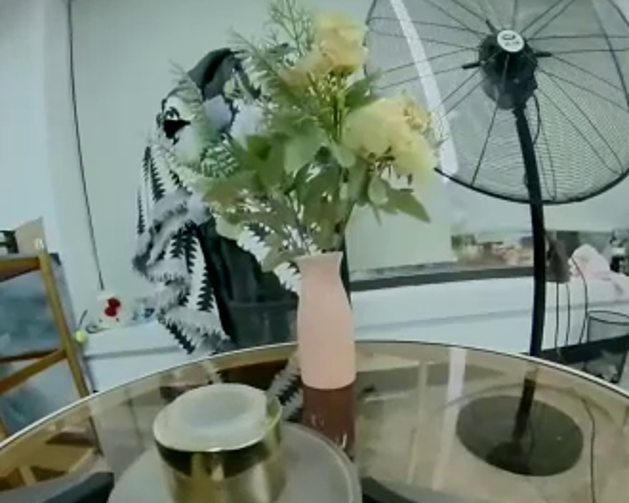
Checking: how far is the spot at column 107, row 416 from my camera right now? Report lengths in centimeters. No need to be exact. The spot at column 107, row 416 sits about 22 centimeters away.
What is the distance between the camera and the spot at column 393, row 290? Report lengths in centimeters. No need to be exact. That's 135 centimeters.
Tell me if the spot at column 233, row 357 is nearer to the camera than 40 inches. Yes.
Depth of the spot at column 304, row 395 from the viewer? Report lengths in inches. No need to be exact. Depth: 10 inches.
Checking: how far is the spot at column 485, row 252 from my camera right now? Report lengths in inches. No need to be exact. About 57 inches.
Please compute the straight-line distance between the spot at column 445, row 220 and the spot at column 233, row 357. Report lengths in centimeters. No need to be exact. 123 centimeters or so.
